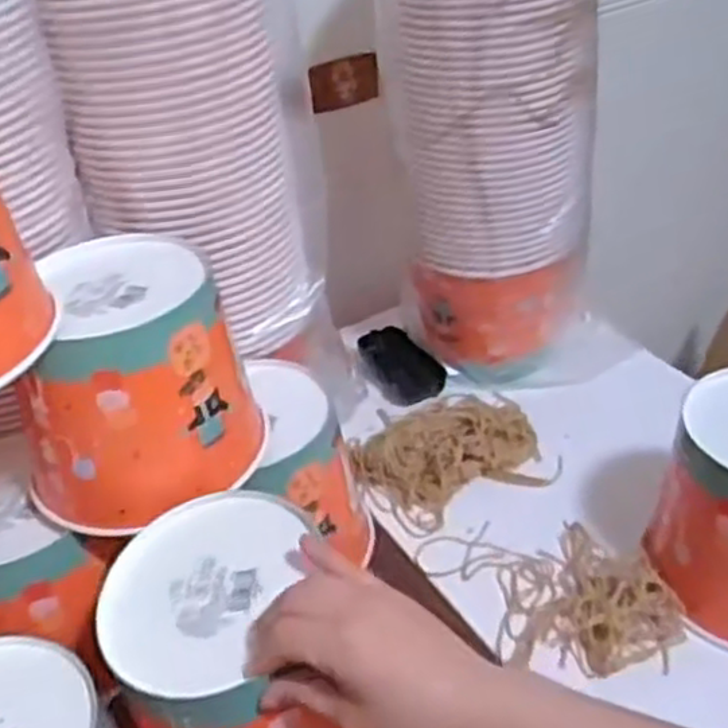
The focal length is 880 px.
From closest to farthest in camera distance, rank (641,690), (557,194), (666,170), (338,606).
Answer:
1. (338,606)
2. (641,690)
3. (557,194)
4. (666,170)

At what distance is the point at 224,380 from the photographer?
0.570 meters

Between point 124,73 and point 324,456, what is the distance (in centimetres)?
30.3

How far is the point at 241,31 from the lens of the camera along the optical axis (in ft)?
2.037

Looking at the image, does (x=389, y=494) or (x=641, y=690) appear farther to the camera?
(x=389, y=494)

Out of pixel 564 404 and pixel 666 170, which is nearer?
pixel 564 404

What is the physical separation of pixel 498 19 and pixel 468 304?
0.887ft

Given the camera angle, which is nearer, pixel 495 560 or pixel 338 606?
pixel 338 606

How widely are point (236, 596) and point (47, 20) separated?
1.264 ft

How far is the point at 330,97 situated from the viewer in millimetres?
903

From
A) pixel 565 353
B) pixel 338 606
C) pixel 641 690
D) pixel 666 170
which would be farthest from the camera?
pixel 666 170

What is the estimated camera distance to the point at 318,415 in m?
0.659

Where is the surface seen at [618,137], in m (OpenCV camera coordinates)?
(0.446, -0.396, 1.521)

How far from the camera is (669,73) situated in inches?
54.57

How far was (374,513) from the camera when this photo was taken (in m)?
0.752

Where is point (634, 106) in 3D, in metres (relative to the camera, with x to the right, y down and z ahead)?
(0.460, -0.437, 1.470)

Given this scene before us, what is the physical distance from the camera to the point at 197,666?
0.478 meters

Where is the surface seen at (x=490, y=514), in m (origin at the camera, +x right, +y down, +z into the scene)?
(0.104, 0.123, 0.744)

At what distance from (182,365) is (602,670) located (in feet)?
1.154

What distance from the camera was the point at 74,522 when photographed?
574 mm

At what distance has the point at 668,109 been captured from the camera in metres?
1.411

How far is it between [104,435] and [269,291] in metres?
0.214

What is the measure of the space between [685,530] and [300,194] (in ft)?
1.268
